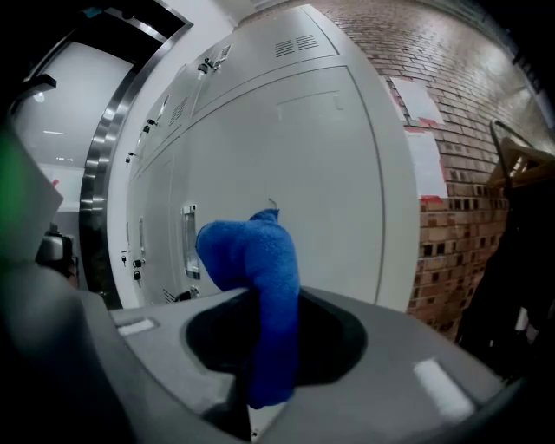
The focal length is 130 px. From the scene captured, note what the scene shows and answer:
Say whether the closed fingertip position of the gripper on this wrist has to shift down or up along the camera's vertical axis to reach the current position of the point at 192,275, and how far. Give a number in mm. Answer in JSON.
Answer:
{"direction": "down", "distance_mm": 31}

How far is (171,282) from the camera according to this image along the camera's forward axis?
206 millimetres

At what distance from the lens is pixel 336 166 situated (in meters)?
0.10

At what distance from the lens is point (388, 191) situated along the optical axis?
82mm

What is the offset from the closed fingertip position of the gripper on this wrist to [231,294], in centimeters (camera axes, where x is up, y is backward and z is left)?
(0.5, 3.0, 2.4)

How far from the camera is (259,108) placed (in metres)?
0.12

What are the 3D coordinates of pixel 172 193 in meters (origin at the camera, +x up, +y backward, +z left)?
(0.048, -0.194, 0.190)

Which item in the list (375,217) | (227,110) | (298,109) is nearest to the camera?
(375,217)

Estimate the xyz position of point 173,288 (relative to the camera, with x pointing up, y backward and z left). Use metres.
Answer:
(-0.137, -0.205, 0.213)

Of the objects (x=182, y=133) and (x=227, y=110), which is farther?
(x=182, y=133)

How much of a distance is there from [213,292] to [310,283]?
5.19 inches

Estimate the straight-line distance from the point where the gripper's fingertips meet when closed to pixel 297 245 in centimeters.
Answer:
3.9

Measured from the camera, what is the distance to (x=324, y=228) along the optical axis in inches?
4.01

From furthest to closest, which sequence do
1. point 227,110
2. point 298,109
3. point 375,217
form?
point 227,110 > point 298,109 > point 375,217

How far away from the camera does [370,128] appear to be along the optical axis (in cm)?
8.4

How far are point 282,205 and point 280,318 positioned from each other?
0.09 m

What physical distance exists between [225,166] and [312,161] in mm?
100

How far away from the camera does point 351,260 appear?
94mm

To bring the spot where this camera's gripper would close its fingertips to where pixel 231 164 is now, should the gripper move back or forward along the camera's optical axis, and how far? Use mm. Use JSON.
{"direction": "forward", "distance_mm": 32}

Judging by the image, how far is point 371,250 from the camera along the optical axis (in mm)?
88

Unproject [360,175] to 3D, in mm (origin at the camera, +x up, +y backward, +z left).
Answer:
(36, -90, -65)

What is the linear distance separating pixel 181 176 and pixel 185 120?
5.36 inches

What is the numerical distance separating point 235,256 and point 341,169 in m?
0.11

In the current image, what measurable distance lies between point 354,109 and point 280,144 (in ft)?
0.26

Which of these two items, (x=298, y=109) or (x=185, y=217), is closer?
(x=298, y=109)

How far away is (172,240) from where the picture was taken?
0.639ft

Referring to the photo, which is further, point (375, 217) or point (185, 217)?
point (185, 217)
